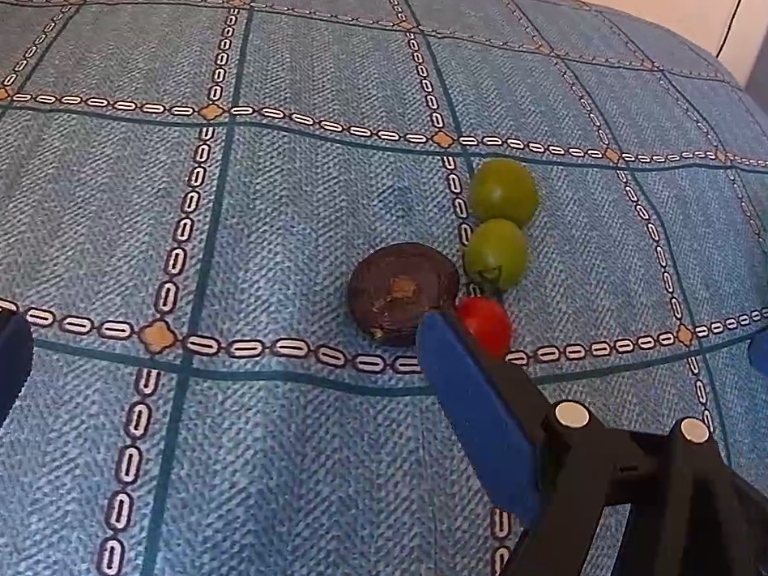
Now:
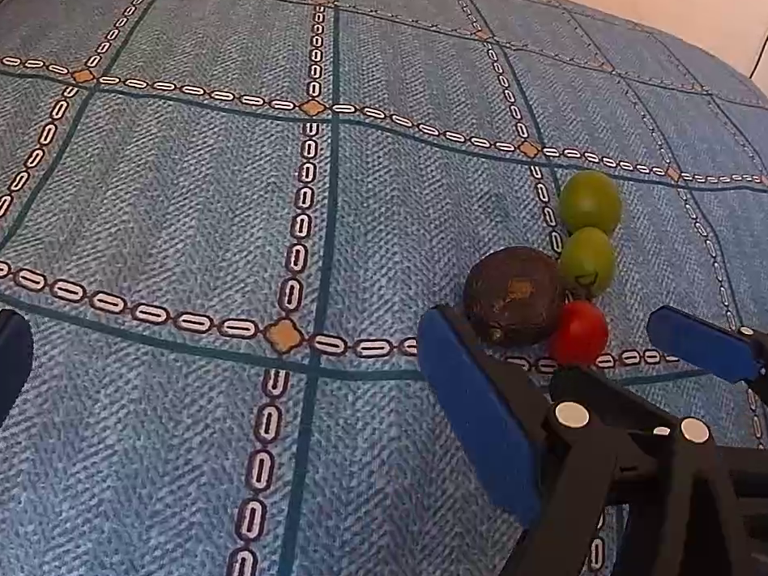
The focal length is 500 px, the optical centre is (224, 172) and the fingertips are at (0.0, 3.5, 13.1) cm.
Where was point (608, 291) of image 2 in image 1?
[524, 283]
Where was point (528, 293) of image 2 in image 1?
[411, 291]
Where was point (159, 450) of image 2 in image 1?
[39, 443]
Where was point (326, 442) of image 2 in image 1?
[192, 440]
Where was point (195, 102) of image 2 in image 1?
[98, 114]
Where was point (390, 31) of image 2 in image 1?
[305, 28]
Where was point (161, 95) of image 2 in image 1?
[67, 108]
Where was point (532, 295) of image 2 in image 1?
[415, 293]
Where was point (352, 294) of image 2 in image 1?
[229, 295]
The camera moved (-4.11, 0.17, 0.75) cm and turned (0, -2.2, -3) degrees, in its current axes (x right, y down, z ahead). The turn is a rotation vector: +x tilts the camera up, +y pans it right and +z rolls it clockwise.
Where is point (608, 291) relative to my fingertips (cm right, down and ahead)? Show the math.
Same point in image 1: (524, 283)
Lens distortion: too large to triangulate
Estimated depth ≈ 17.7 cm
Right of the camera ≈ 18.0 cm
Down from the camera ≈ 5.5 cm
Offset = (right, down, depth) − fingertips = (18.0, 5.5, 17.7) − (0.0, 3.5, 13.1) = (18.0, 2.0, 4.6) cm
Between the fingers? no
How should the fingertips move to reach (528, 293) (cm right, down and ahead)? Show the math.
Same point in image 1: (411, 291)
Lens distortion: too large to triangulate
Estimated depth ≈ 15.3 cm
Right of the camera ≈ 11.0 cm
Down from the camera ≈ 4.4 cm
Offset = (right, down, depth) − fingertips = (11.0, 4.4, 15.3) − (0.0, 3.5, 13.1) = (11.0, 0.9, 2.2) cm
Between the fingers? no
